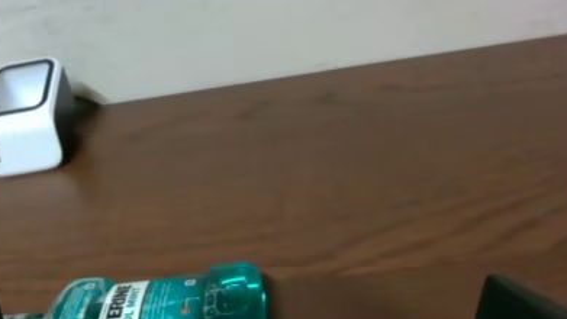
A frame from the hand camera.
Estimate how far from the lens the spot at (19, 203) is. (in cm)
Roughly 43 cm.
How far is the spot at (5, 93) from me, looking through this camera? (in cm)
Roughly 47 cm.
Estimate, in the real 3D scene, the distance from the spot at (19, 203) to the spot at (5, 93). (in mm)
Roughly 130 mm.
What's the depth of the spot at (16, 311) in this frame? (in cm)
Roughly 32 cm.
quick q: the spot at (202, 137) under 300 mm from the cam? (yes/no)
No.
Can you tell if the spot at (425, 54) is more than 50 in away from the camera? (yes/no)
No.
